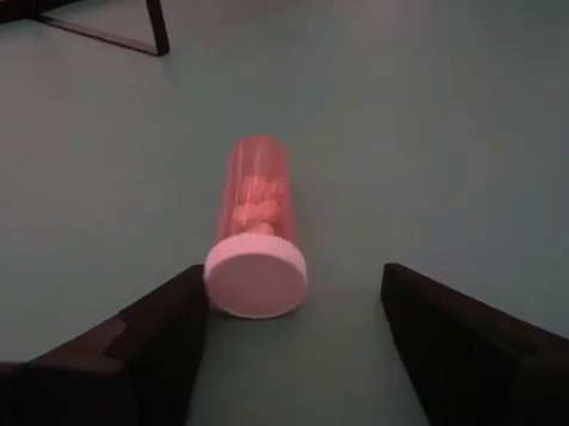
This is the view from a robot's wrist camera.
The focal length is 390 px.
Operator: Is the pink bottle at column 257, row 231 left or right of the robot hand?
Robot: Left
